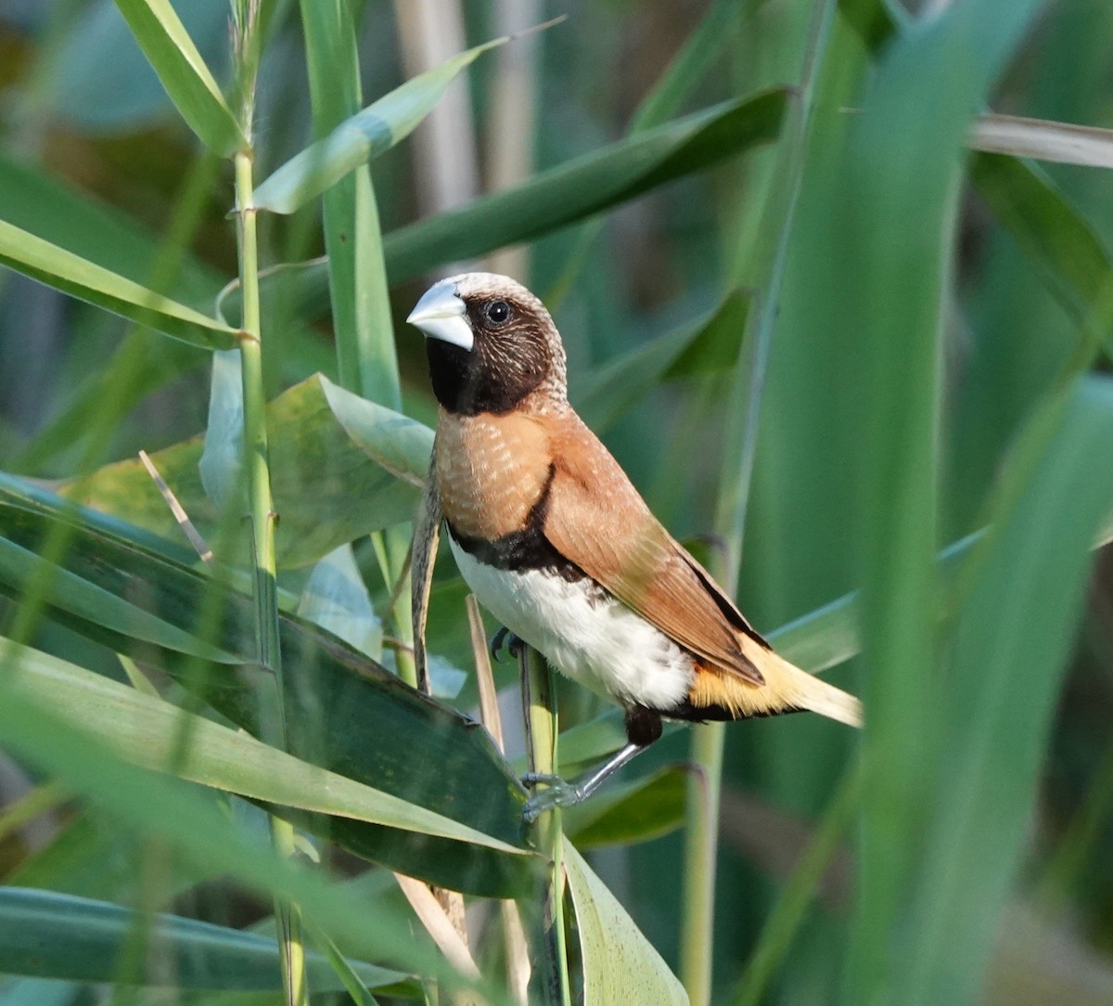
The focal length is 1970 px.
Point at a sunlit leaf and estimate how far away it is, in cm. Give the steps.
Location: (566, 192)
Edges: (262, 285), (784, 107)
Apparent span = √((784 − 262)² + (285 − 107)²) = 552 px
Actual span ≈ 9.6 cm
Distance from the camera = focal length × actual span ÷ apparent span = 1970 × 9.6 ÷ 552 = 34.3 cm
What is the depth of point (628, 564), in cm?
35.9
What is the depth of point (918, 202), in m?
0.238
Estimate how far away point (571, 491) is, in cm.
36.3
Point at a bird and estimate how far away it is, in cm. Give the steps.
Location: (580, 539)
Edges: (419, 299), (705, 717)
Apparent span = √((705 − 419)² + (717 − 299)²) = 506 px
Actual span ≈ 9.4 cm
Distance from the camera = focal length × actual span ÷ apparent span = 1970 × 9.4 ÷ 506 = 36.6 cm
